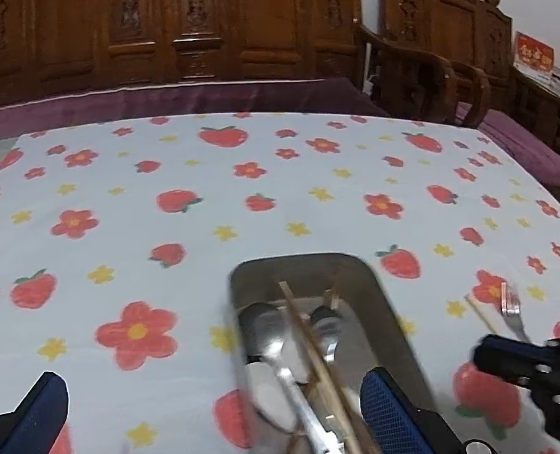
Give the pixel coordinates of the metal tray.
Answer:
[392, 306]

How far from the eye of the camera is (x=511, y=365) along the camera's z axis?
6.91 inches

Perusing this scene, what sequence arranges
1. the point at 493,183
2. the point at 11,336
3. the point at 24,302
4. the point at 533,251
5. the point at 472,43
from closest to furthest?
the point at 11,336 < the point at 24,302 < the point at 533,251 < the point at 493,183 < the point at 472,43

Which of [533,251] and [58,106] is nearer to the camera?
[533,251]

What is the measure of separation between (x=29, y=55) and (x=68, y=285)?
3.827 ft

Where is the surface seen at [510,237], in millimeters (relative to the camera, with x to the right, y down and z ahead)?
(342, 5, 484)

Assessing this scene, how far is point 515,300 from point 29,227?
1.922 ft

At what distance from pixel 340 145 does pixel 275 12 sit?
84.1 cm

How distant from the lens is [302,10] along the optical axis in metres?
1.198

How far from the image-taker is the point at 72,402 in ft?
0.760

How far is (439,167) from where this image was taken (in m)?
0.618

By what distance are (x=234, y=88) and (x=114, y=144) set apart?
2.200 feet

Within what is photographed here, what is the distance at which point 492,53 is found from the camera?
139.7 centimetres

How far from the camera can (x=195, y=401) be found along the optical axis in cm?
25.3

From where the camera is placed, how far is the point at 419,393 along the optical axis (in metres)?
0.237

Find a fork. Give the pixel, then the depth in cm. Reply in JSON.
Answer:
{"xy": [513, 310], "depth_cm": 36.5}

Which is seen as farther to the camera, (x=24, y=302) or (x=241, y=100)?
(x=241, y=100)

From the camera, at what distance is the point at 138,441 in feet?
0.720

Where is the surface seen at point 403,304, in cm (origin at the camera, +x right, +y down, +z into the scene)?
(12.4, 7.3, 35.7)
